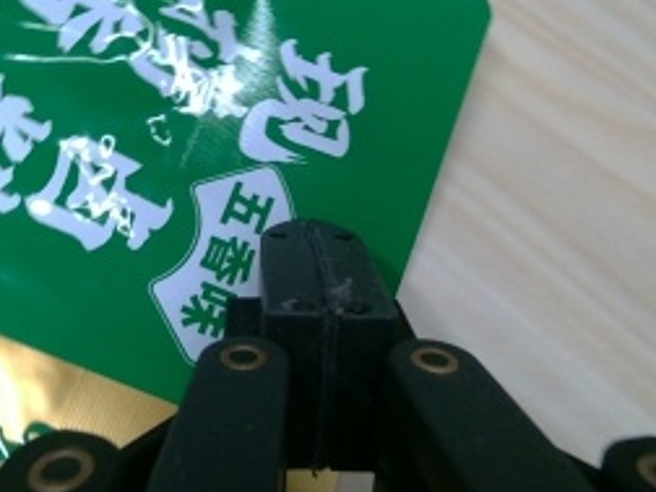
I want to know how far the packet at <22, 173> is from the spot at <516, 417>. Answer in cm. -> approx. 9.3 cm
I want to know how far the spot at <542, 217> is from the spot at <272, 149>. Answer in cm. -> approx. 6.4 cm
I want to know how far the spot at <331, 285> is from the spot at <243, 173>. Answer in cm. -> approx. 5.1 cm
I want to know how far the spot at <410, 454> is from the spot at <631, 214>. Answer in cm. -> approx. 10.0 cm
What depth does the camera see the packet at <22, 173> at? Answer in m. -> approx. 0.102 m
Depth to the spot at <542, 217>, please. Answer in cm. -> approx. 13.8 cm
